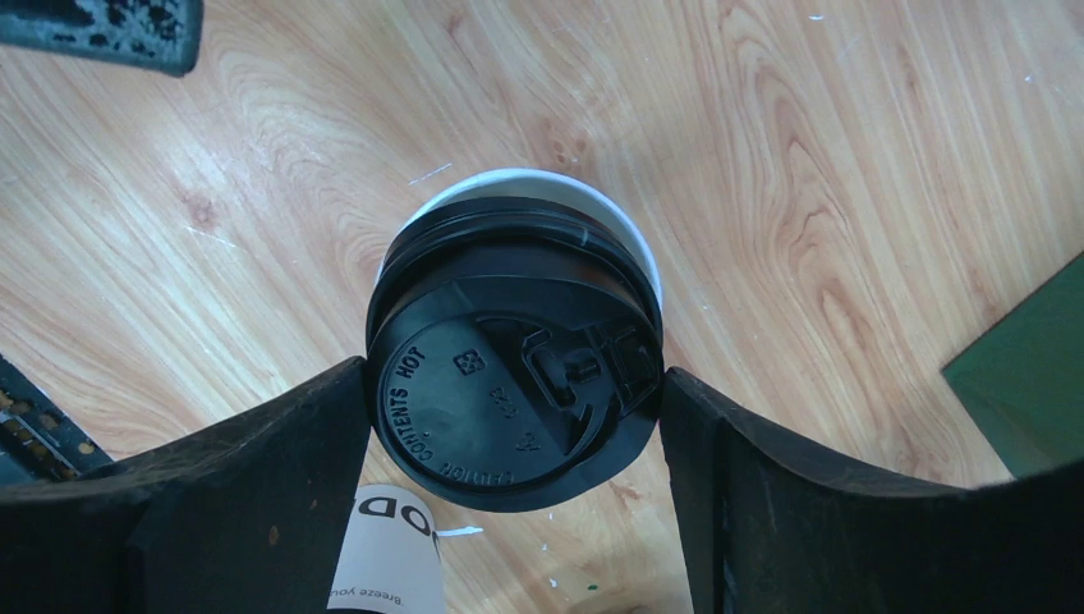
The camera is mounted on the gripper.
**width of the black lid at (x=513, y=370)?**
~7.0 cm

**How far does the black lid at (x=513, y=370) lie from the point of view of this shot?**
~13.2 cm

